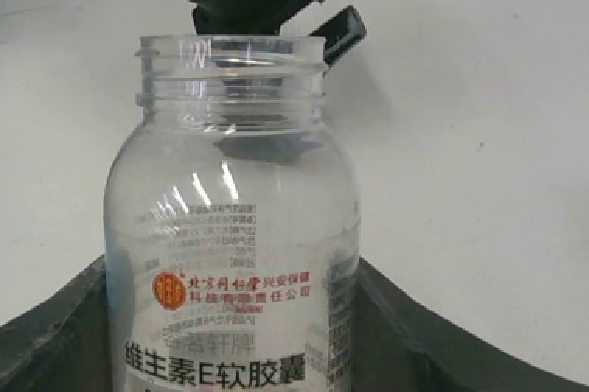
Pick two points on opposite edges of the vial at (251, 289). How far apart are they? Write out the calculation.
Physical size ~ 4.7 cm
Edge pixels: (108, 289), (353, 289)
Apparent size = 353 - 108 = 245 px
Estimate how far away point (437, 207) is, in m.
0.445
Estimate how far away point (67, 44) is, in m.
0.555
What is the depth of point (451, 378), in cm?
7.5
